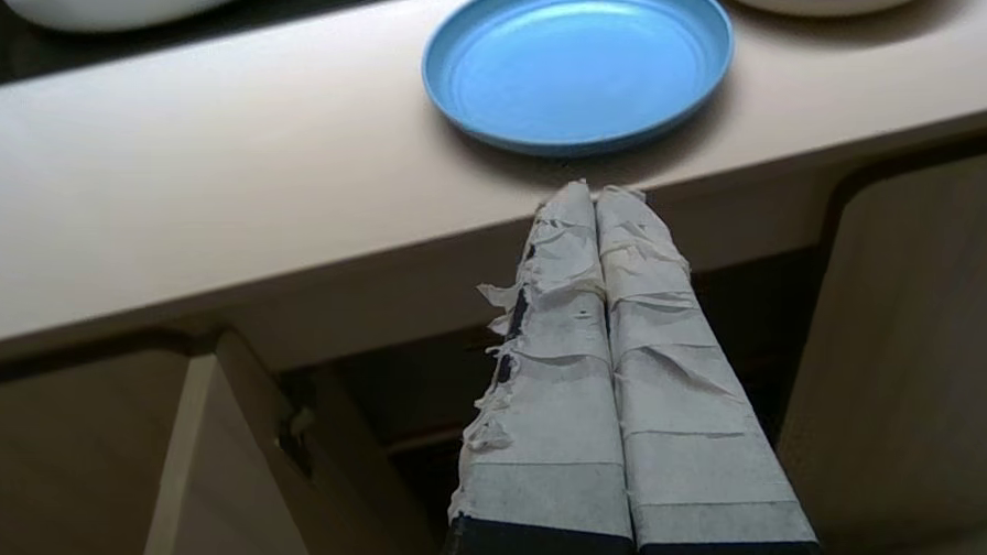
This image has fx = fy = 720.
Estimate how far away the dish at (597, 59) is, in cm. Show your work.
Real span ≈ 19.5 cm
Opposite edges: (424, 84), (733, 40)
Apparent span = √((733 − 424)² + (84 − 40)²) = 312 px
Distance from the camera = focal length × real span / apparent span = 720 × 19.5 / 312 = 45.0 cm
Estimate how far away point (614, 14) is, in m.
0.504
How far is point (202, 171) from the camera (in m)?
0.458
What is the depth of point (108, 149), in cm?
48.8
